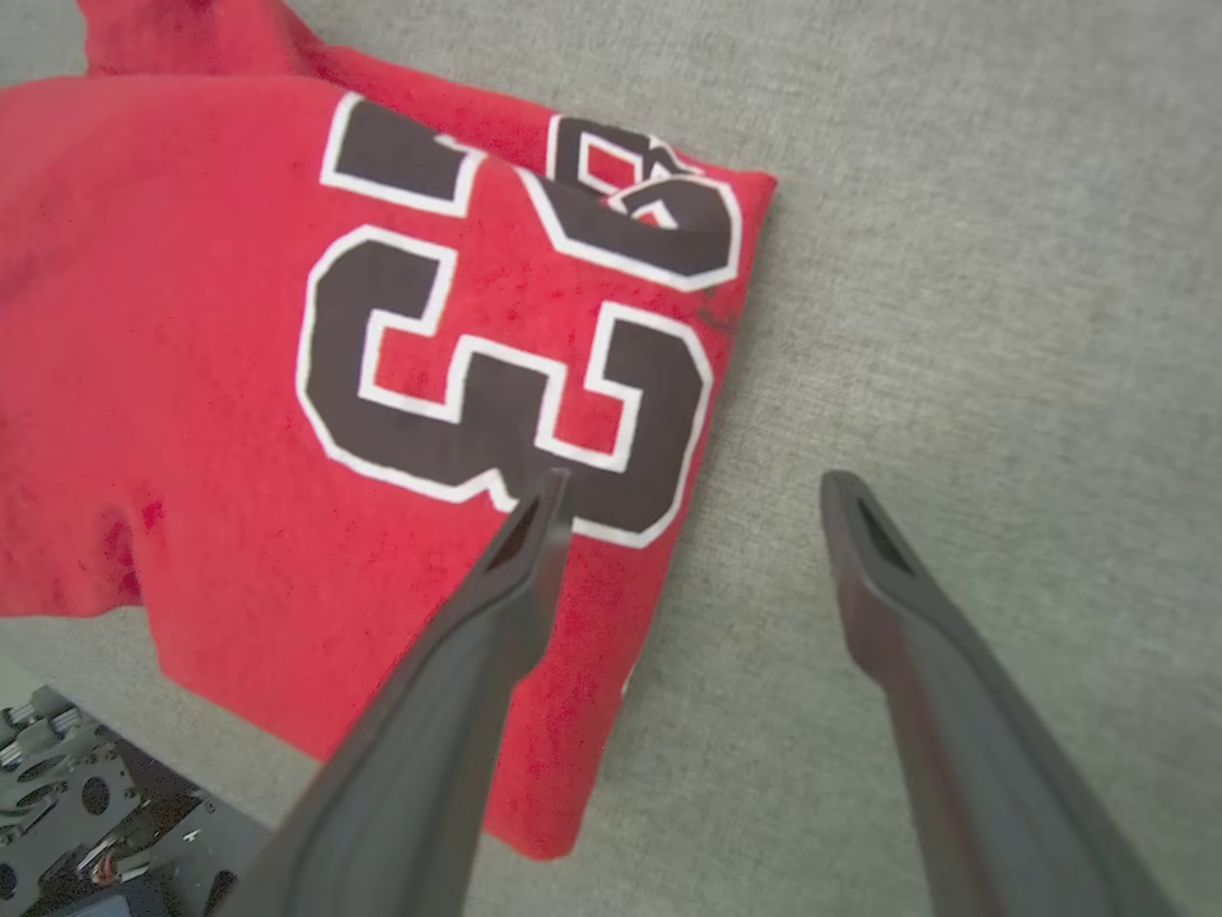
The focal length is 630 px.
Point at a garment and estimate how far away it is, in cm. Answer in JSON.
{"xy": [133, 382], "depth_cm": 13.0}
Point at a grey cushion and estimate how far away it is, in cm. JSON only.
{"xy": [1152, 317], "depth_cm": 13.0}
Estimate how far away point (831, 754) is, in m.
0.137
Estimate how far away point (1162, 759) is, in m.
0.125
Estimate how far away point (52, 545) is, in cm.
14.2
